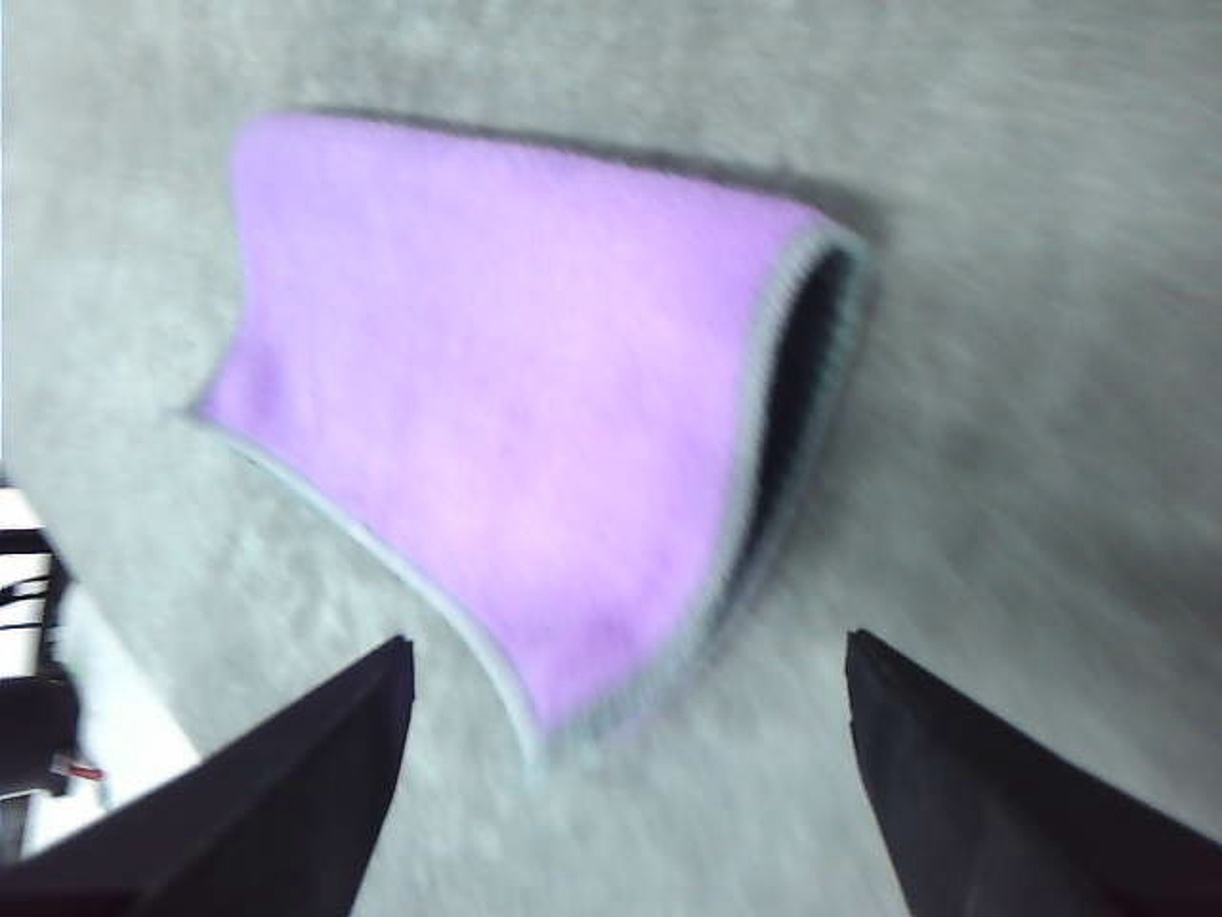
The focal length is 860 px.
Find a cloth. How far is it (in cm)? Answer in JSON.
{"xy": [499, 440], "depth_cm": 22.0}
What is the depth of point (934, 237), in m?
0.150
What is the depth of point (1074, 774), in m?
0.085
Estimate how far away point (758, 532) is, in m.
0.174
